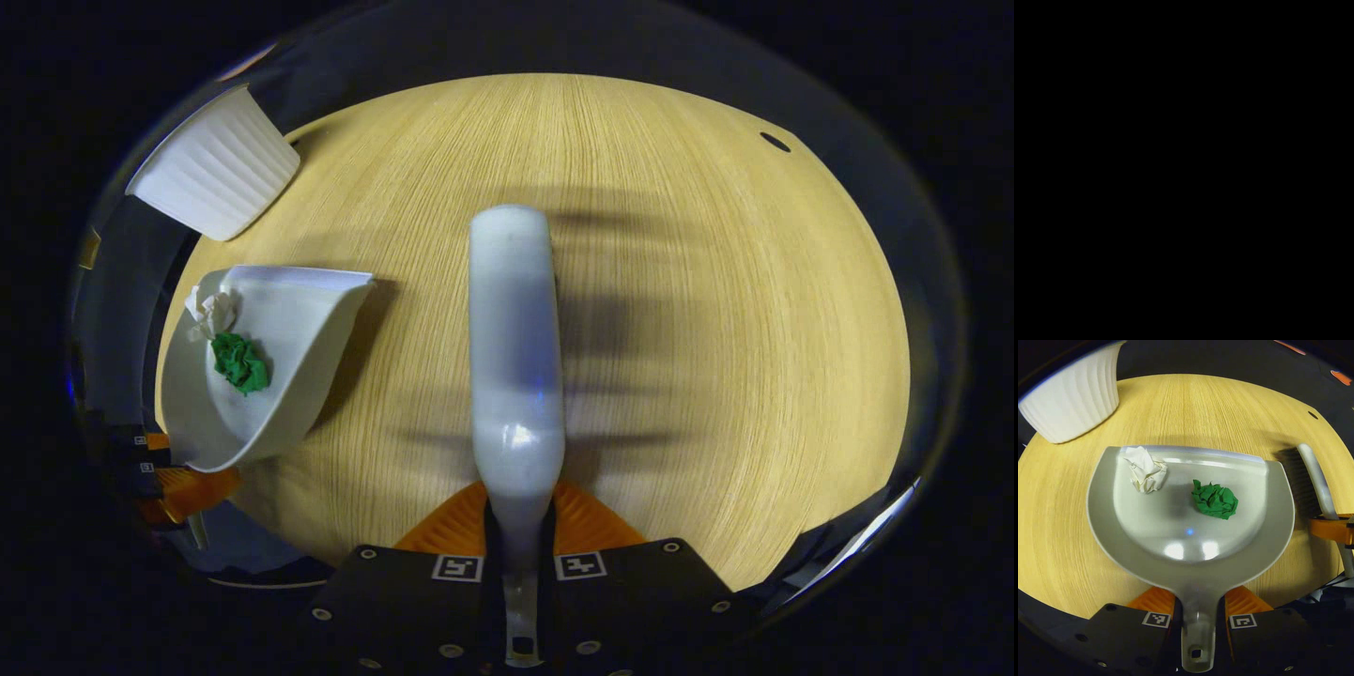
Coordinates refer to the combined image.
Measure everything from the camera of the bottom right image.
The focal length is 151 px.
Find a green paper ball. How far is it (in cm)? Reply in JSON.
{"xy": [1215, 500], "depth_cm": 14.8}
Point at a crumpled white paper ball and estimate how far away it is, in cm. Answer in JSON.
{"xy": [1145, 473], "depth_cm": 14.2}
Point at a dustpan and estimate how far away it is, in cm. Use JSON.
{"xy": [1189, 530], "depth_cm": 15.1}
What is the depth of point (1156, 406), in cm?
21.5
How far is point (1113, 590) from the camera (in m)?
0.14
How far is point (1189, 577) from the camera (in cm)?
11.7
